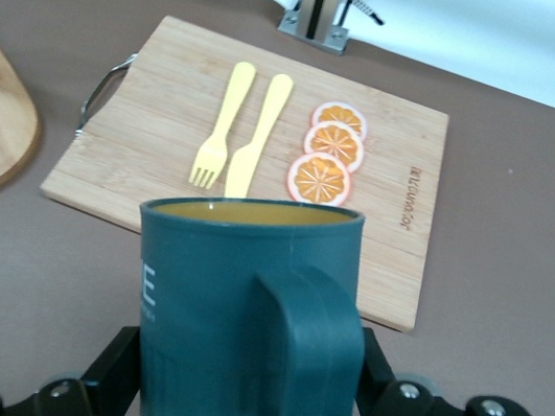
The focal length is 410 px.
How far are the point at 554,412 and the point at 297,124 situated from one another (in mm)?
325

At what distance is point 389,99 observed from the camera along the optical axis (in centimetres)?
43.2

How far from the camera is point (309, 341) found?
92 millimetres

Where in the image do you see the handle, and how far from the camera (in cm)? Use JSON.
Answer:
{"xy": [310, 350], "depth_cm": 9.2}

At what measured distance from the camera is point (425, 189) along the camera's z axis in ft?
1.27

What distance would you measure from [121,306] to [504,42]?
575mm

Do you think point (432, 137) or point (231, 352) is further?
point (432, 137)

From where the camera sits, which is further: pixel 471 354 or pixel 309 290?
pixel 471 354

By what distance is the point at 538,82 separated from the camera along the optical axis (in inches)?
20.39

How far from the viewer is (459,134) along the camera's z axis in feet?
1.46

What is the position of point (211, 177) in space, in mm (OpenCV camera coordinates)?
(-58, -27, 357)

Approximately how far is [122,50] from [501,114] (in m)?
0.43

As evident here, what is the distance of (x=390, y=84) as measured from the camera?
1.527 ft

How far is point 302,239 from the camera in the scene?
10.5cm

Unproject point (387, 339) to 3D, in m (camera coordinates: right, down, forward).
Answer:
(0.089, 0.107, 0.332)

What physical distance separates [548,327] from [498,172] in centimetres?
16.0

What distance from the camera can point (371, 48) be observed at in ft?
1.60
